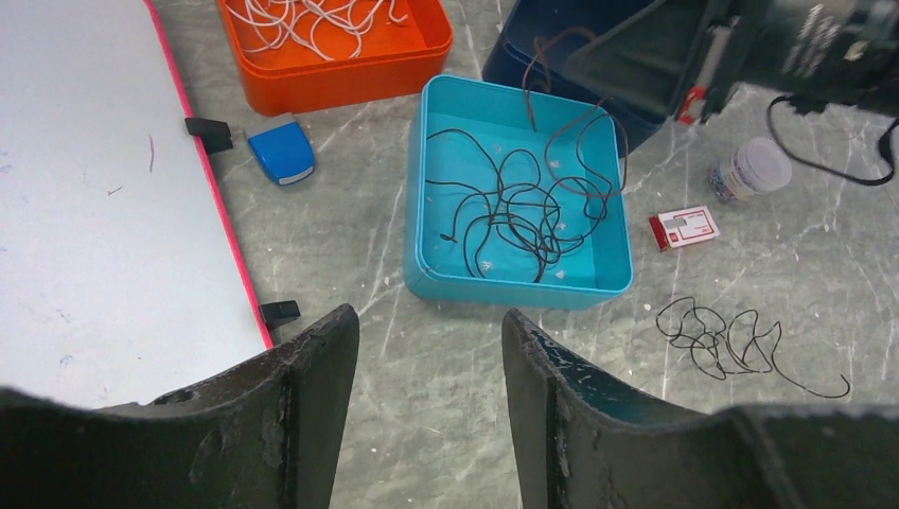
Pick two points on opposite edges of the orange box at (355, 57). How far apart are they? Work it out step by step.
True size ≈ 17.4 cm
Edge pixels: (234, 57), (445, 57)
Size in pixels = 445 - 234 = 211 px
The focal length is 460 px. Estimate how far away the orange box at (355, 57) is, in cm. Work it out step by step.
Depth = focal length * true size / size in pixels = 460 * 17.4 / 211 = 37.9 cm
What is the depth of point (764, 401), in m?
0.446
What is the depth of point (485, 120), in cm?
44.9
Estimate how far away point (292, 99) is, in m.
0.383
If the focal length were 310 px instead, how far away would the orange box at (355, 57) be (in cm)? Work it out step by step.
Depth = focal length * true size / size in pixels = 310 * 17.4 / 211 = 25.6 cm
